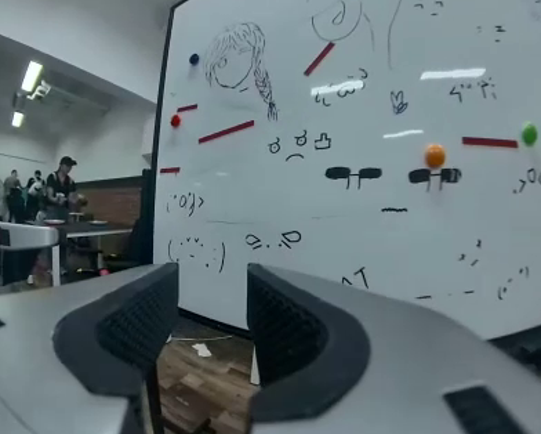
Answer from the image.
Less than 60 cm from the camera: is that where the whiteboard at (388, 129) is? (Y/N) Y
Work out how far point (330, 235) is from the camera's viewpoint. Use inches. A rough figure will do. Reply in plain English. The distance from the camera to point (330, 235) is 13 in.
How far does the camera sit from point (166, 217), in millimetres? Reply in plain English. The estimated depth of point (166, 217) from the camera is 433 mm.
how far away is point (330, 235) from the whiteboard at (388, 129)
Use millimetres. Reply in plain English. Taking depth into account, the whiteboard at (388, 129) and point (330, 235) are 173 mm apart.
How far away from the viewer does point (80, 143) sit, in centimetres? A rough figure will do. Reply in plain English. Relative to the camera, point (80, 143) sits at a depth of 254 cm.
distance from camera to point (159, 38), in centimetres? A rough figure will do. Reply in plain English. The z-distance from the camera to point (159, 38) is 171 cm.
